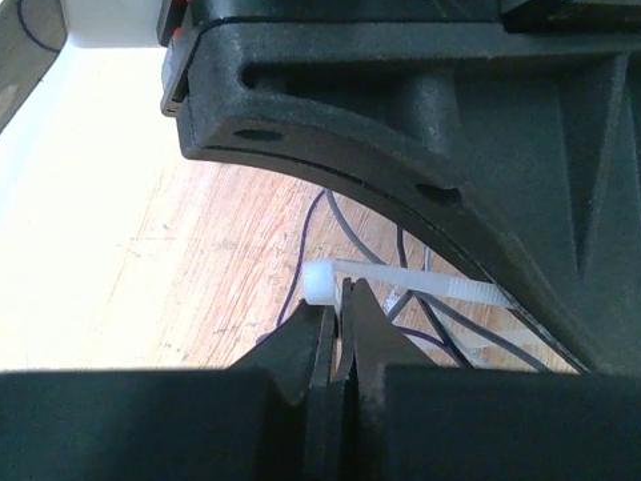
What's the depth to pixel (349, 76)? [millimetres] It's about 78 mm away.
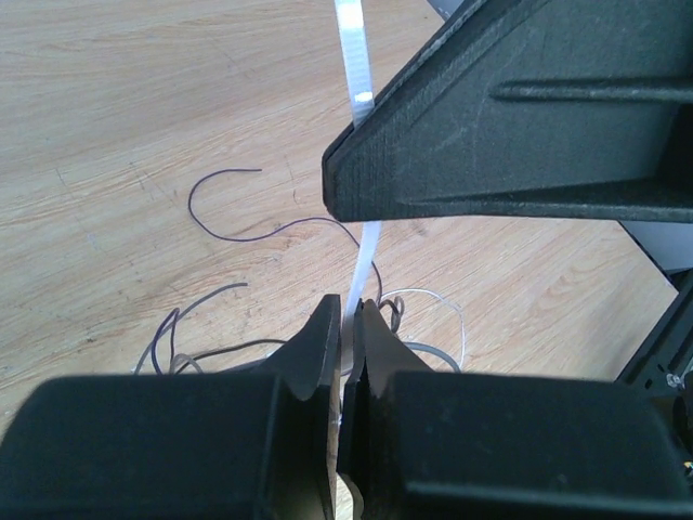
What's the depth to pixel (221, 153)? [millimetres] It's about 439 mm away.
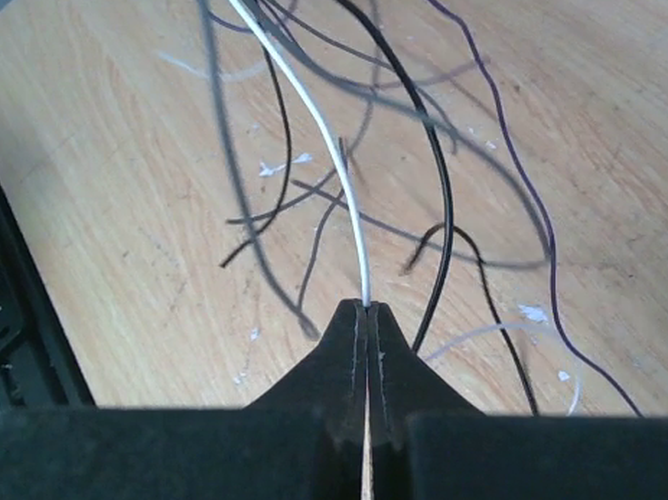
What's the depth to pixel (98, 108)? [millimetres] It's about 489 mm away.
